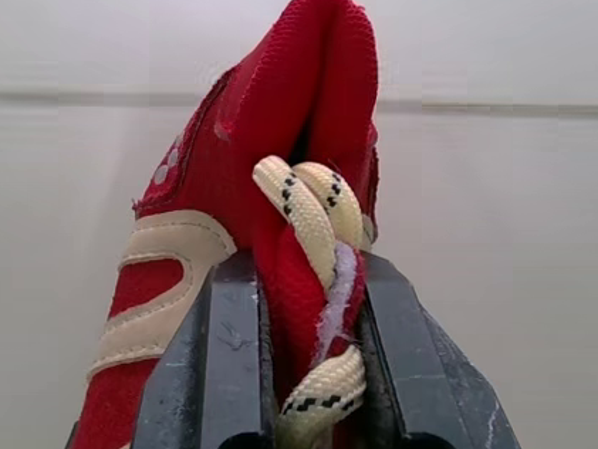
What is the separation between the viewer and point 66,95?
18.8 centimetres

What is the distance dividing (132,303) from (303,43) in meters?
0.06

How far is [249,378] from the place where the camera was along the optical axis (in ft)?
0.20

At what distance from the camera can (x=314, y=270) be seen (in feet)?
0.25

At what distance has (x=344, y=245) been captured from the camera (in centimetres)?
8.0

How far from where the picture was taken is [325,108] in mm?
93

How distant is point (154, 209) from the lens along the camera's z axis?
114mm

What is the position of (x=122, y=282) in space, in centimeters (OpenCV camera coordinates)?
(-3.5, 1.1, 10.9)

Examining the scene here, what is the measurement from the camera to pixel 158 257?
10.6 centimetres

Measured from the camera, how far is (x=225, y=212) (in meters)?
0.10

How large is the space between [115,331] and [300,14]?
0.07 m

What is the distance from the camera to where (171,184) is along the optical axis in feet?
0.37

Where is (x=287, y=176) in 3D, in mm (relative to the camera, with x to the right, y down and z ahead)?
(-2, -7, 84)

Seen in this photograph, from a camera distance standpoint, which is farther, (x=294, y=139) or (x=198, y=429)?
(x=294, y=139)

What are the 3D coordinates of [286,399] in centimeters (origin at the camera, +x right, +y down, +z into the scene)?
(-0.2, 2.2, 7.0)

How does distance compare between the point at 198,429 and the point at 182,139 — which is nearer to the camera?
the point at 198,429

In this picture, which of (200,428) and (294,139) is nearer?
(200,428)

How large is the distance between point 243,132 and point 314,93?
0.01 meters

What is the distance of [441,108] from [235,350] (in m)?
0.14

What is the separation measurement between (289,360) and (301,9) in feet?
0.18

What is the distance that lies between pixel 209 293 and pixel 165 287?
0.03 meters
